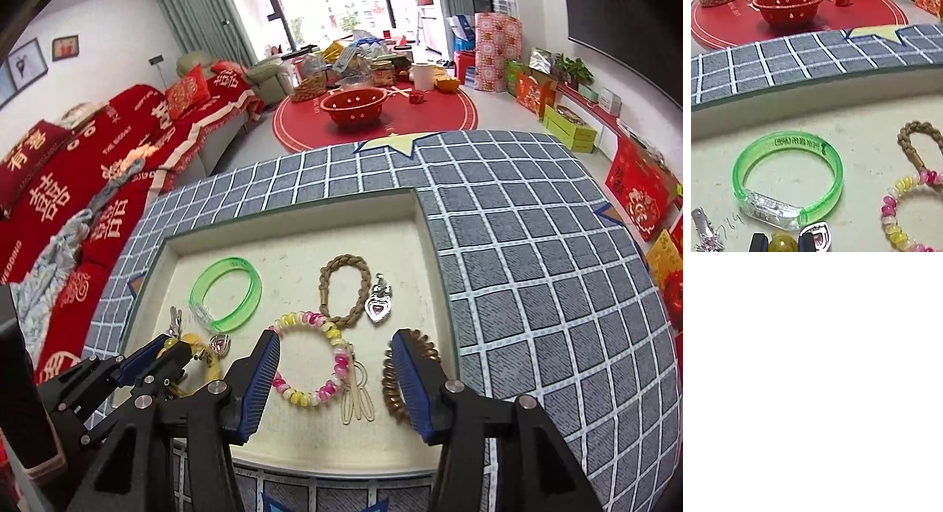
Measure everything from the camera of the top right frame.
The nearer to the camera, of point x=823, y=233 and point x=726, y=190, is point x=823, y=233.
Seen from the camera, point x=693, y=30 lies at a depth of 752 millimetres.
In camera coordinates, point x=908, y=98 has a depth of 259 millimetres.
The z-distance from the camera to point x=853, y=0 is 860 millimetres.
The camera sees point x=692, y=203 at a depth of 177 millimetres.
The camera depth at point x=830, y=210 is 172 millimetres.
Between point x=908, y=98 and point x=692, y=203, the distance is 211 millimetres.
